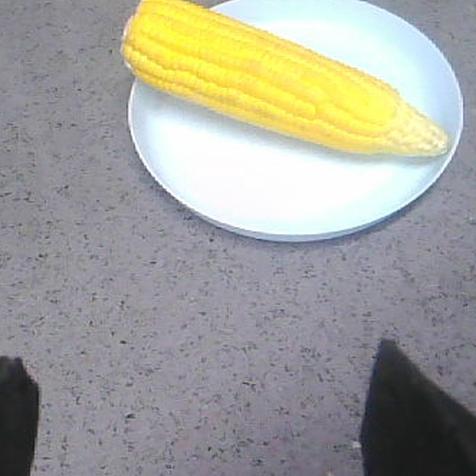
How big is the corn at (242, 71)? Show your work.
Real size ≈ 18.0 cm
Endpoints: (127, 27), (446, 150)
Apparent size = √((446 − 127)² + (150 − 27)²) = 342 px
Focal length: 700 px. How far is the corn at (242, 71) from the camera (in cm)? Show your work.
Distance = focal length × real size / apparent size = 700 × 18.0 / 342 = 36.8 cm
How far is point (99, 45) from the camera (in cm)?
45.9
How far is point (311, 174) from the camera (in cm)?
38.3
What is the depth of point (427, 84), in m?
0.404
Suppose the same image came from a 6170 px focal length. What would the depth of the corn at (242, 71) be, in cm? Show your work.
Distance = focal length × real size / apparent size = 6170 × 18.0 / 342 = 324.7 cm
